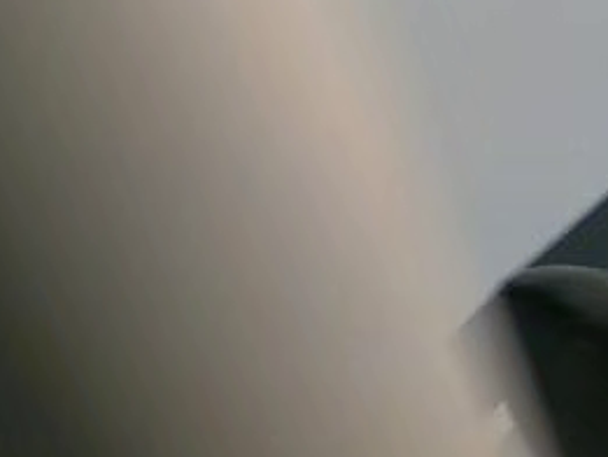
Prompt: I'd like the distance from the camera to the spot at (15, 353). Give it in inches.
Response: roughly 3.3 inches

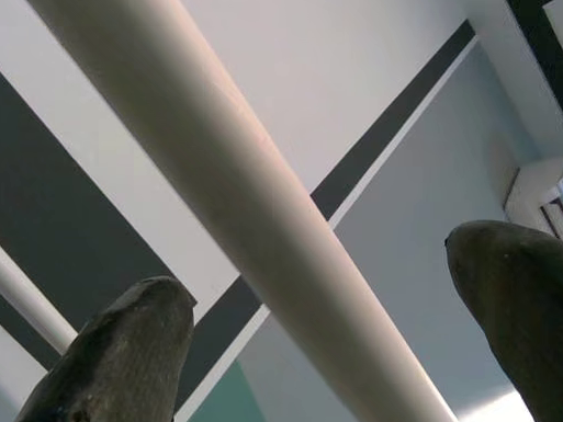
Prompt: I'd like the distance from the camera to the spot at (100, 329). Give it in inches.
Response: roughly 2.7 inches

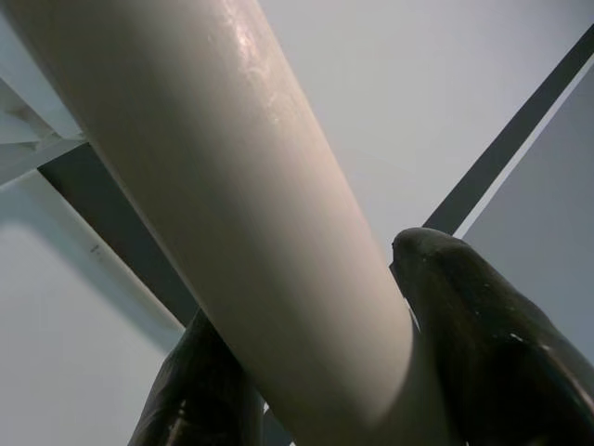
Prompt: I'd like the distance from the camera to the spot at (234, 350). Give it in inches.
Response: roughly 2.4 inches

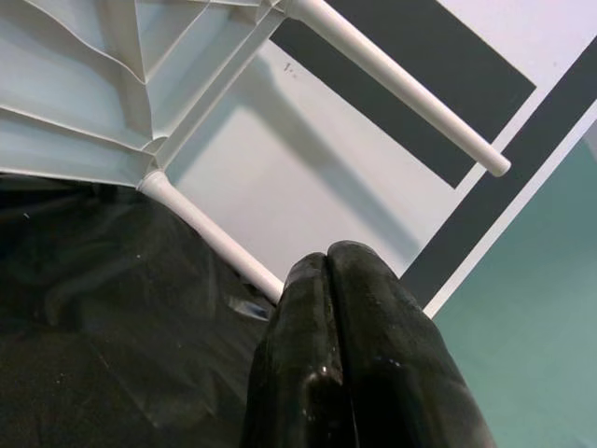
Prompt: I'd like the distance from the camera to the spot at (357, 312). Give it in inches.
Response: roughly 2.5 inches

